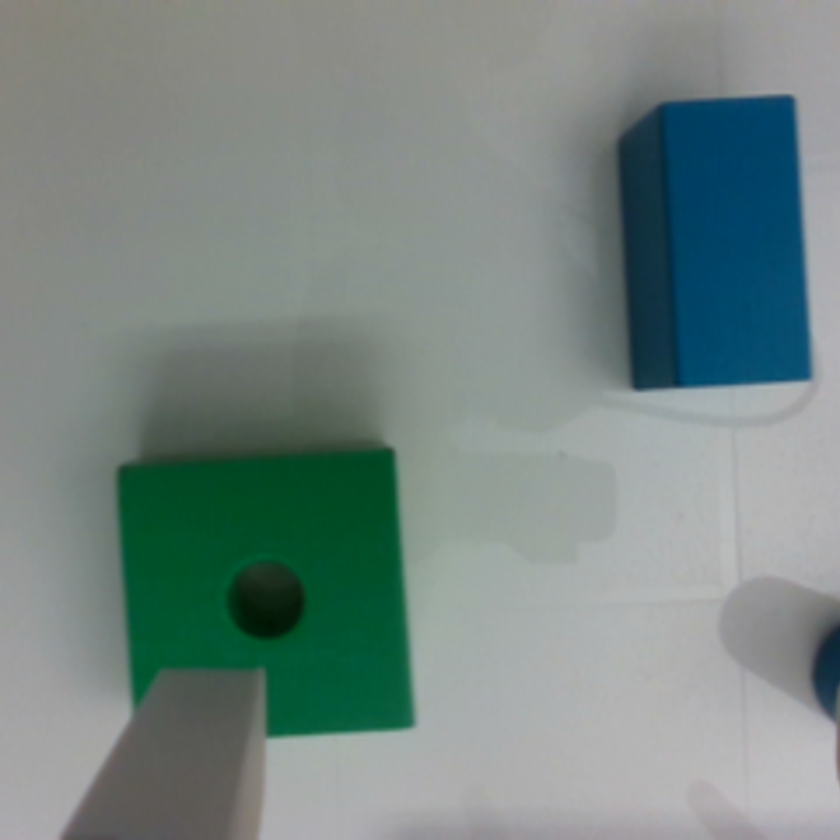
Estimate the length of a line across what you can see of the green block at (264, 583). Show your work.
Actual span ≈ 5.8 cm
Endpoints: (256, 460), (275, 733)
Span in pixels = √((275 - 256)² + (733 - 460)²) = 274 px
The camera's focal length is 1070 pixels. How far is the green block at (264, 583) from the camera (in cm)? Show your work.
Distance = focal length · actual span / span in pixels = 1070 · 5.8 / 274 = 22.6 cm
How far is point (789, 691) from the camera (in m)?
0.256
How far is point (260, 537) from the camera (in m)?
0.227
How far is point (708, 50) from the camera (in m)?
0.251
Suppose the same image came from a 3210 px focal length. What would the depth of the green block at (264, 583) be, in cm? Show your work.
Distance = focal length · actual span / span in pixels = 3210 · 5.8 / 274 = 67.9 cm
